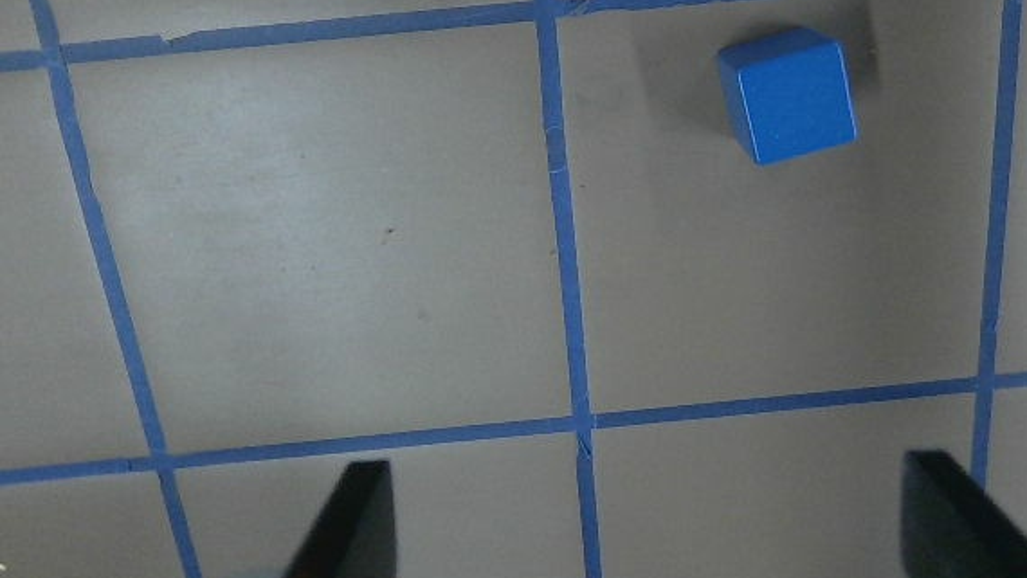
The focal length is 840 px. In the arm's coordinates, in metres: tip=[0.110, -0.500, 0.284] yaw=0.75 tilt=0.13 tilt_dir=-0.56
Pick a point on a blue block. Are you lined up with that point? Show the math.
Blue block: pixel (786, 81)
Going straight down, the gripper lands at: (585, 157)
Gap right in the image ≈ 0.090 m
Gap up in the image ≈ 0.044 m
Image right, in the arm's axes = (cos(yaw), sin(yaw)) = (cos(0.75), sin(0.75)) = (0.732, 0.682)
Image up, in the arm's axes = (-sin(yaw), cos(yaw)) = (-0.682, 0.732)
Move = gap right × image right + gap up × image up = 0.090 × (0.732, 0.682) + 0.044 × (-0.682, 0.732) = (0.036, 0.094) m
New position = tip + move = (0.110, -0.500) + (0.036, 0.094) = (0.146, -0.406) m
Distance to move = √(0.036² + 0.094²) = 0.101 m
Lined up (within 0.02 m)? 0.101 ≥ 0.02, so no
